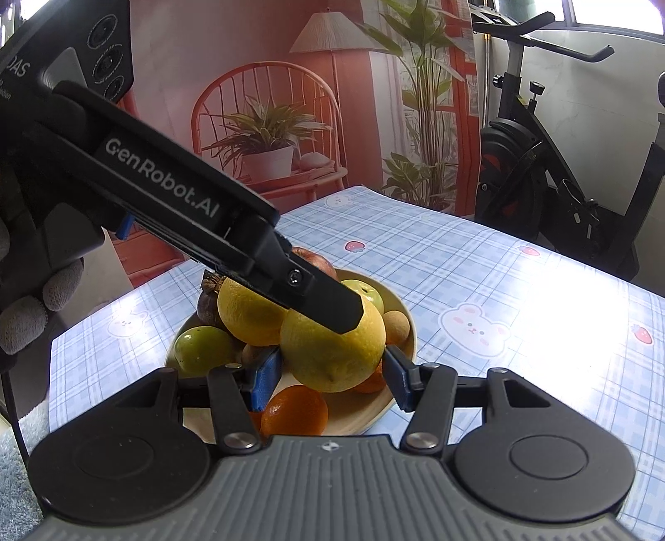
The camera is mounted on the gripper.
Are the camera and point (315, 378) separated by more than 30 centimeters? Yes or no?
no

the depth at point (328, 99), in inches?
Approximately 30.2 inches.

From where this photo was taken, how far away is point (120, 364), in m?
0.255 meters, roughly.

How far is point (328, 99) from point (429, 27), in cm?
Roughly 42.2 centimeters.

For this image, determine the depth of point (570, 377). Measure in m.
About 0.172 meters.

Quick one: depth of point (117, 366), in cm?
It's 25.3 centimeters away.

